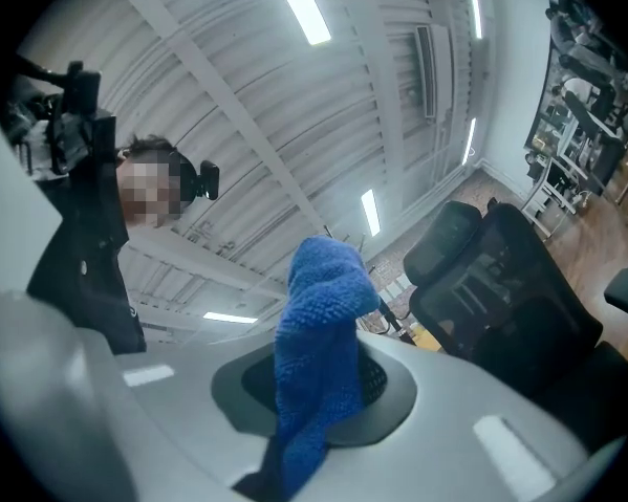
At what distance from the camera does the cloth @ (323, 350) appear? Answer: about 7 cm
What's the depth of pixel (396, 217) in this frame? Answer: about 308 cm
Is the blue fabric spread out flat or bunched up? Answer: It is bunched up into a long, narrow shape.
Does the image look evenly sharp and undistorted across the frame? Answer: No, it has strong fisheye curvature with dark corners and some softness.
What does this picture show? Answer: A wide-angle indoor view shows a blue towel-like cloth near a dark opening in a pale grey surface, with a person on the left, a black mesh office chair on the right and ceiling lights above.
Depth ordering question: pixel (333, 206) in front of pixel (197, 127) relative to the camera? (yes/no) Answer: no
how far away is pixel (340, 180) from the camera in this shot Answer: about 225 cm
